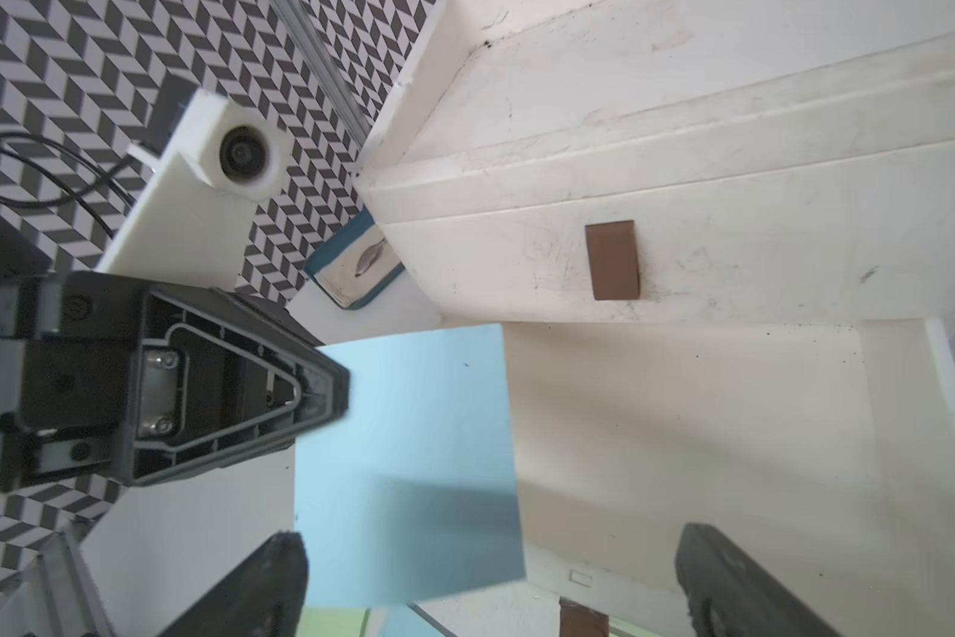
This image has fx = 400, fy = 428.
I need to center on the paper near (406, 473). Shift left or right? Format: JSON

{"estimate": "left"}

Along the gripper's forward direction, how far do the fingertips have left to the paper near (406, 473)? Give it in centimetres. Format: JSON

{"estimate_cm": 2.9}

